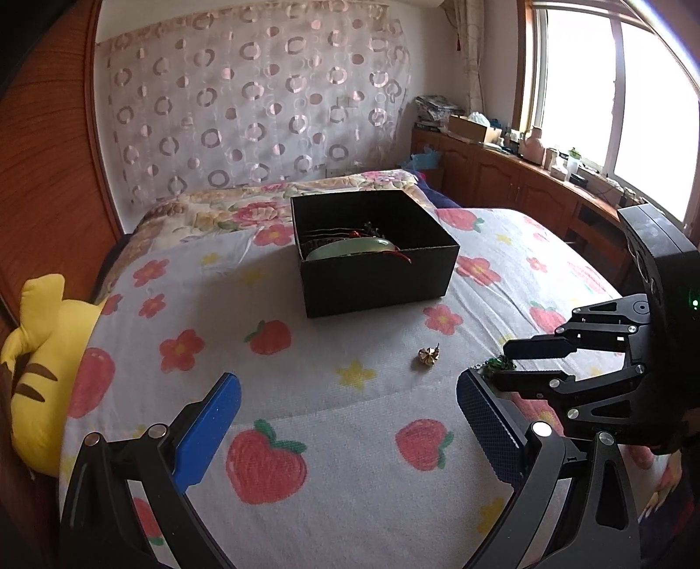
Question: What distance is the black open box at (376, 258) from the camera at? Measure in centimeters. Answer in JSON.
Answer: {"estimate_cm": 18.9}

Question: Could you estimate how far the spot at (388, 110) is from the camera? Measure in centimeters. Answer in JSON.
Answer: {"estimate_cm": 171.1}

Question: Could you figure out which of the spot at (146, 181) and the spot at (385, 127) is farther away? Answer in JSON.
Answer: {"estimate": "spot at (385, 127)"}

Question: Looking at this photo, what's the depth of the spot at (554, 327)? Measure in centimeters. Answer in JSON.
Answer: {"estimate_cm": 20.9}

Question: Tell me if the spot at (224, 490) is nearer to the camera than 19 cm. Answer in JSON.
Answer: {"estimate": true}

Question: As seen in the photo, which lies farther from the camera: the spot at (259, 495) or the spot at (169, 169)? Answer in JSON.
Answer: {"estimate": "spot at (169, 169)"}

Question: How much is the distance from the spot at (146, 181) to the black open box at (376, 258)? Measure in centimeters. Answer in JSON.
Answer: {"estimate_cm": 211.5}

